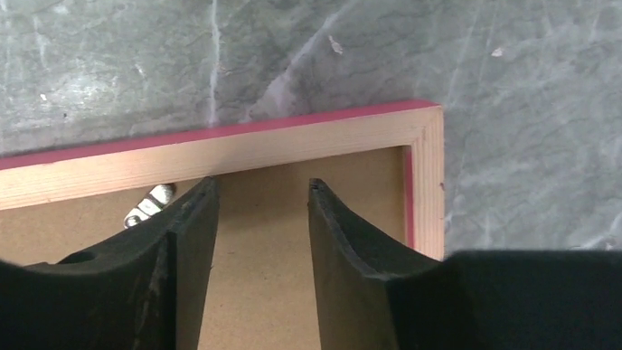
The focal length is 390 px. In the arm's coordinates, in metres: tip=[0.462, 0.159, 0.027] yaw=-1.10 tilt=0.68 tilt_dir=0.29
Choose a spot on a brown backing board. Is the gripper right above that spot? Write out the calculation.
Brown backing board: pixel (259, 319)
Where the gripper would land: (258, 175)
Gap right in the picture ≈ 0.000 m
Gap up in the picture ≈ -0.070 m
Picture right, in the arm's axes = (cos(yaw), sin(yaw)) = (cos(-1.10), sin(-1.10)) = (0.454, -0.891)
Picture up, in the arm's axes = (-sin(yaw), cos(yaw)) = (0.891, 0.454)
Move = gap right × picture right + gap up × picture up = 0.000 × (0.454, -0.891) + (-0.070) × (0.891, 0.454) = (-0.062, -0.032) m
New position = tip + move = (0.462, 0.159) + (-0.062, -0.032) = (0.400, 0.127) m
Length of the move = √((-0.062)² + (-0.032)²) = 0.070 m
Lined up (within 0.02 m)? 0.070 ≥ 0.02, so no
